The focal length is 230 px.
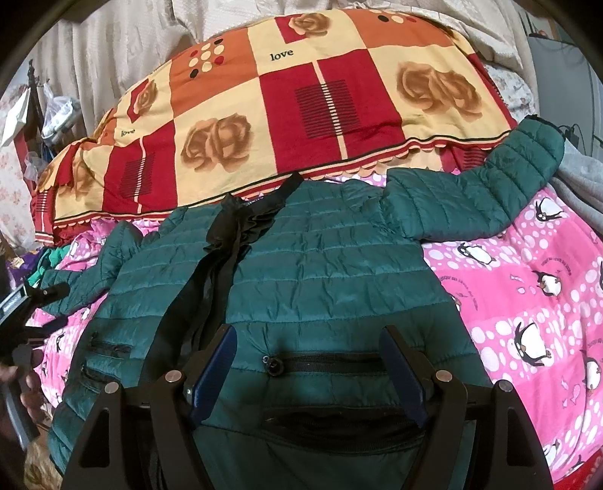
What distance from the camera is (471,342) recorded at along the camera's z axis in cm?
13.0

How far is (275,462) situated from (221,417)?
0.05 metres

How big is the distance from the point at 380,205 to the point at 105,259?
0.47 meters

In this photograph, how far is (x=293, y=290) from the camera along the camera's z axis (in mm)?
202

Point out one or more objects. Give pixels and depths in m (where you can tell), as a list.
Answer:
- black zipped pocket (329, 363): 0.141 m
- green puffer jacket (321, 280): 0.208 m
- pink penguin blanket (529, 302)

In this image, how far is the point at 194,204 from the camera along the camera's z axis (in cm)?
51.2

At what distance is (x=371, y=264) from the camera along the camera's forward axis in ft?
0.71

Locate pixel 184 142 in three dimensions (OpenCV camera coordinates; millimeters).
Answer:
(-300, -270, 508)

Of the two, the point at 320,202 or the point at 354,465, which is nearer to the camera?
the point at 354,465

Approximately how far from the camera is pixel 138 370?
0.486ft

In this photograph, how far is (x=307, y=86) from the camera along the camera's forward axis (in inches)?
16.98

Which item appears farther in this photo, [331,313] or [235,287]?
[235,287]

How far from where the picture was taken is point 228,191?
495mm

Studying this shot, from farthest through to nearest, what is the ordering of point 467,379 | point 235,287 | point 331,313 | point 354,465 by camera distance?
point 235,287 > point 331,313 > point 467,379 > point 354,465

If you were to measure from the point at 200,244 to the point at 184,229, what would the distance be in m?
0.10

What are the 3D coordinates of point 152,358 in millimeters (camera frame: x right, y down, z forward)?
(-128, 92, 152)

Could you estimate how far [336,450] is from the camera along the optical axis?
91 mm

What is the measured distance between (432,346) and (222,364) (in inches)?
5.45
